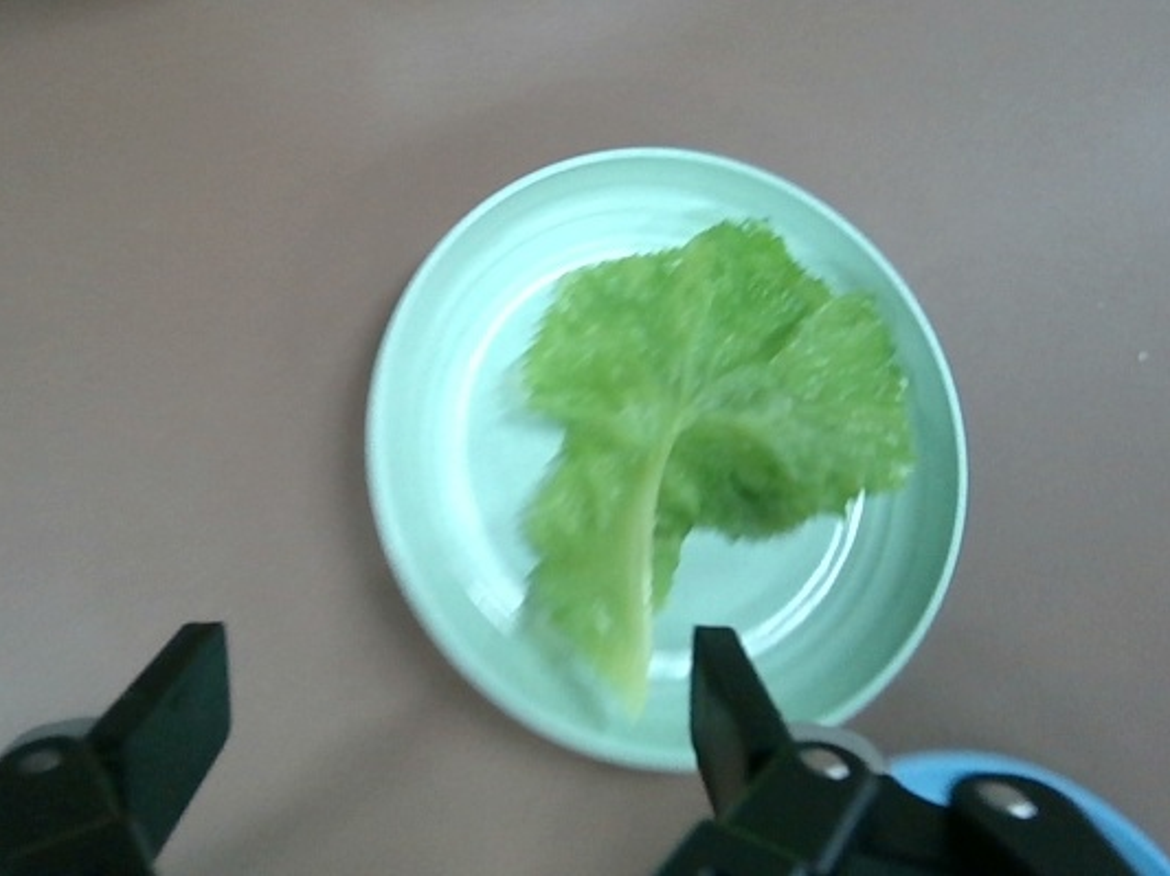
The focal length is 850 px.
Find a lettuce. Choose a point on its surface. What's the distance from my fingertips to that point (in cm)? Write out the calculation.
Where the fingertips would meet: at (458, 680), depth ≈ 16.4 cm
Lettuce: at (727, 394), depth ≈ 28.0 cm
Forward = object depth - fingertip depth = 28.0 - 16.4 = 11.6 cm
Right of the fingertips ≈ 8.1 cm
Down from the fingertips ≈ -5.1 cm
Straight-line distance = √(forward² + right² + down²) = √(11.6² + 8.1² + (-5.1)²) = 15.0 cm
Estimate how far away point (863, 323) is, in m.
0.296
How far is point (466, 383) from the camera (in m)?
0.282
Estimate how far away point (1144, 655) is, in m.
0.306
